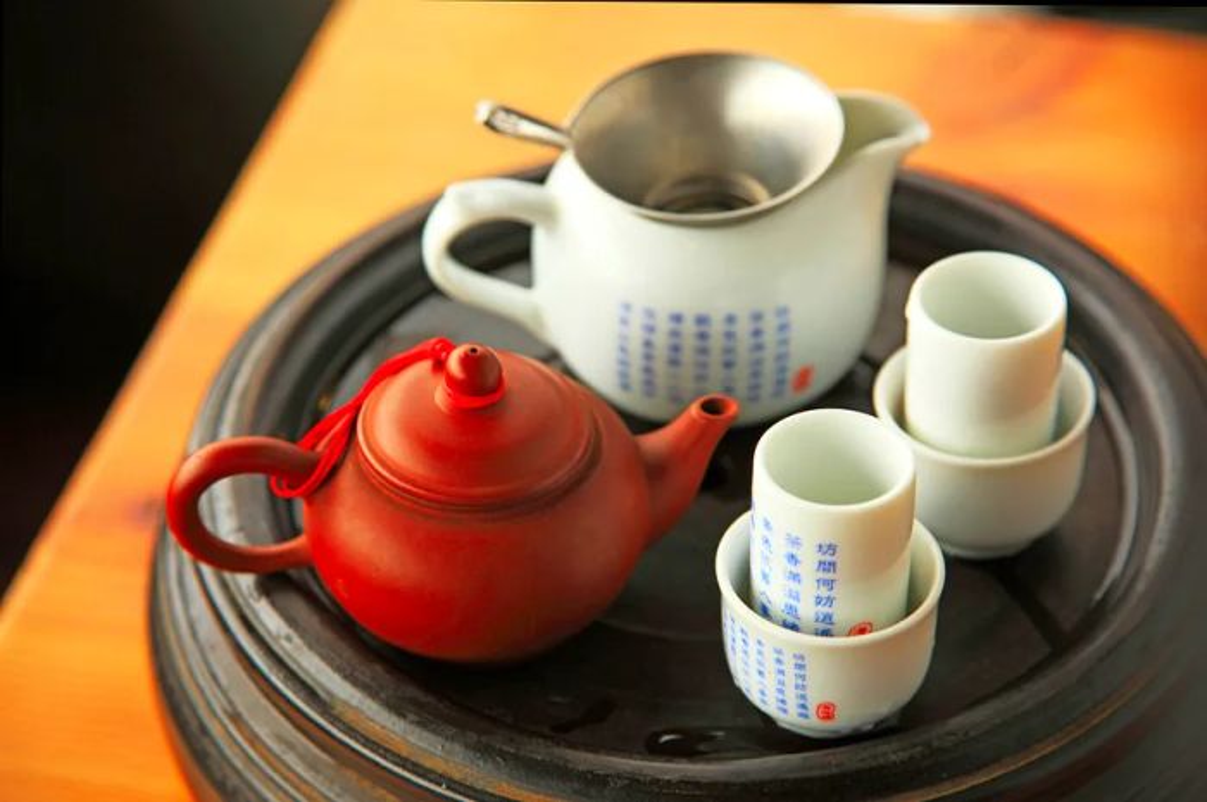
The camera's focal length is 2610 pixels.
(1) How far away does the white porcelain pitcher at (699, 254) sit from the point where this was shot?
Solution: 0.646 meters from the camera.
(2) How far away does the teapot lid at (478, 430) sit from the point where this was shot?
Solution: 0.592 meters from the camera.
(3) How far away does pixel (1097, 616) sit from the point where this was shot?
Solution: 0.630 meters from the camera.
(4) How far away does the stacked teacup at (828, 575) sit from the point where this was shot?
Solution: 0.572 meters from the camera.
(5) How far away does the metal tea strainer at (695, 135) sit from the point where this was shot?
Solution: 0.679 meters from the camera.
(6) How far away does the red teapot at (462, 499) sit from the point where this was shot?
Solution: 0.591 meters from the camera.
